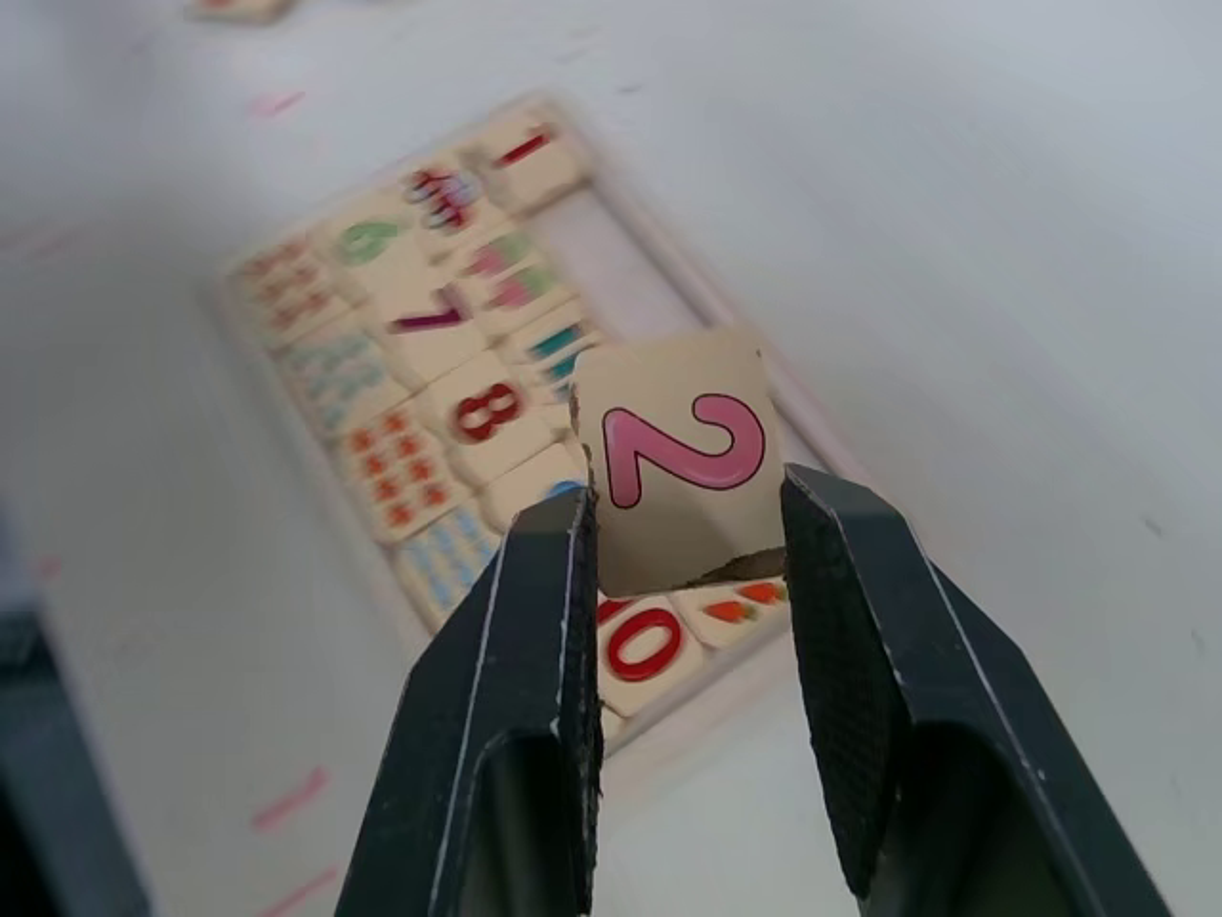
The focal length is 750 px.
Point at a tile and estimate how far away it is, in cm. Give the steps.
Location: (676, 419)
Opposite edges: (664, 339), (699, 581)
Size in the image = √((699 - 664)² + (581 - 339)²) = 245 px
Physical size ≈ 3.3 cm
Depth = focal length × physical size / size in the image = 750 × 3.3 / 245 = 10.1 cm
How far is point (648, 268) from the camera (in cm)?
22.9
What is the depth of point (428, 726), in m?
0.06
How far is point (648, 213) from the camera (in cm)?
23.6
